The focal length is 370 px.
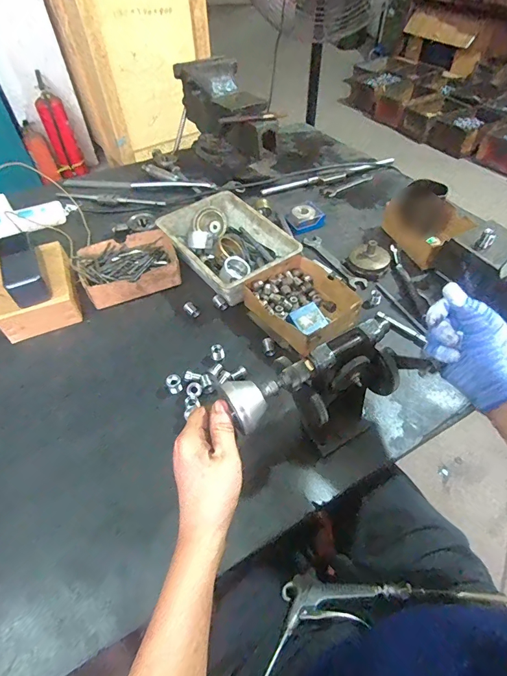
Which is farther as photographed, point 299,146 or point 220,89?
point 299,146

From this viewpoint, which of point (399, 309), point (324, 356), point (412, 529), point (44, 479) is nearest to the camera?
point (324, 356)

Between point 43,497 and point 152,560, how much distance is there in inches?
6.25

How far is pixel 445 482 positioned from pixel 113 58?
2186 mm

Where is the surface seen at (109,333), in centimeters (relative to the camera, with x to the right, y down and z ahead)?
(-24.1, -0.7, 62.5)

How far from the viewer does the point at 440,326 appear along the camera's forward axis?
41.4 centimetres

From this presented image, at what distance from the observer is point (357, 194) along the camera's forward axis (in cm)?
90.6

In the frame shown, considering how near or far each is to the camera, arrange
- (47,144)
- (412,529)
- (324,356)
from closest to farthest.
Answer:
(324,356) < (412,529) < (47,144)

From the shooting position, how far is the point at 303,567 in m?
0.54

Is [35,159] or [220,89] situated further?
[35,159]

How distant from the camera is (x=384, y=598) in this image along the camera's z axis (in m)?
0.48

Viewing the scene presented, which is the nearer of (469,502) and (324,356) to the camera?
(324,356)

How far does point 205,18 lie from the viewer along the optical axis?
1837mm

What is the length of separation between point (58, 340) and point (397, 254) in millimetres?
646

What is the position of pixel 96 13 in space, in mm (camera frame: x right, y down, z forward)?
(-671, -1384, 1591)

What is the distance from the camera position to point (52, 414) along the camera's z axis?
0.53 m

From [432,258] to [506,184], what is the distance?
2.00 meters

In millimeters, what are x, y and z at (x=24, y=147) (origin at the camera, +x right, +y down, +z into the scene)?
(-1216, -1012, 1984)

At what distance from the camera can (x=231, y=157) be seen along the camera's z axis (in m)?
0.98

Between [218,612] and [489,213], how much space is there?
98.84 inches

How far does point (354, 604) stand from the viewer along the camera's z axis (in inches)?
18.96

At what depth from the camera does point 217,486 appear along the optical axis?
30.3 centimetres

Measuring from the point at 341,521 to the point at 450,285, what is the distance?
38.3 cm
